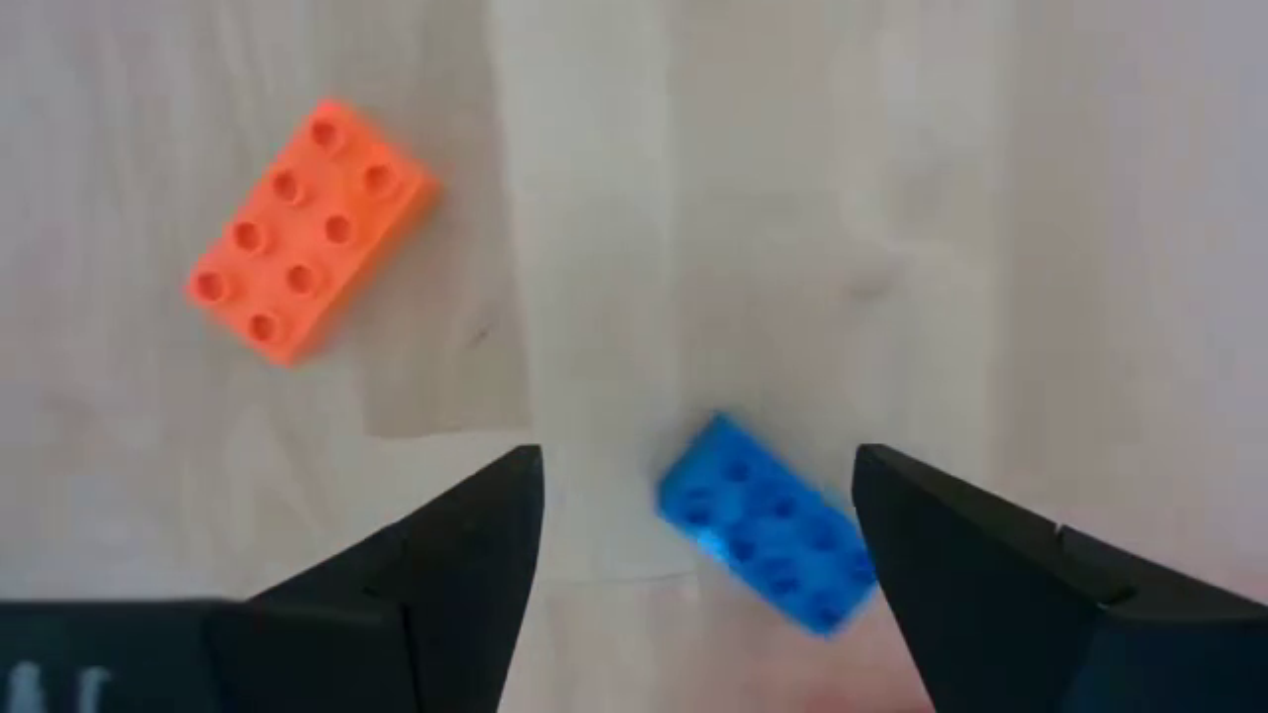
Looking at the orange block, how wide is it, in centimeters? 3.5 centimetres.
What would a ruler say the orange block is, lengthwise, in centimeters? 6.3 centimetres.
